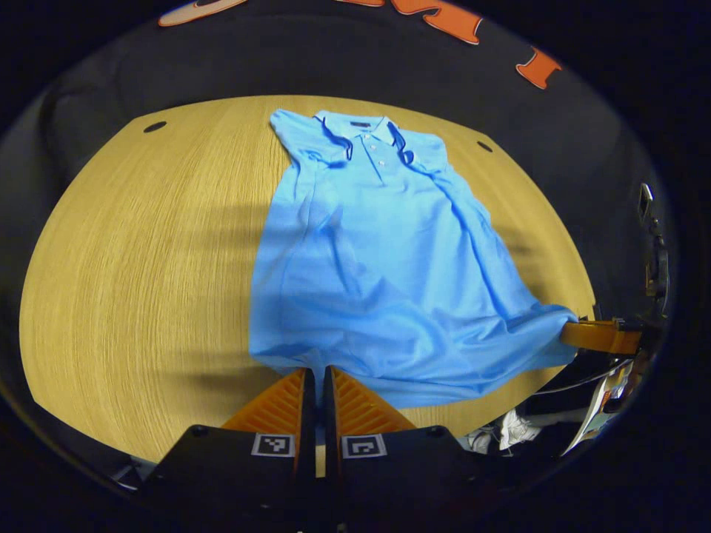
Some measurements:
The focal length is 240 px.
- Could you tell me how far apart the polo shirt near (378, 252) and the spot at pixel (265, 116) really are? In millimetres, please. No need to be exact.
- 402 millimeters
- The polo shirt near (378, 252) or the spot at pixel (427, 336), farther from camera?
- The polo shirt near (378, 252)
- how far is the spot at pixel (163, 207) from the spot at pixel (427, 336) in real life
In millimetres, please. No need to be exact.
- 343 millimeters
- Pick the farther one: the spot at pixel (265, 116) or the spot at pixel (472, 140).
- The spot at pixel (472, 140)
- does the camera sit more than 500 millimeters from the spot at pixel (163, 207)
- Nope
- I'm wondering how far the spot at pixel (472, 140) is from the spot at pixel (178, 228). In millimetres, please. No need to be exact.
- 747 millimeters
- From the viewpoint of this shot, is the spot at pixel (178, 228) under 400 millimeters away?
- Yep
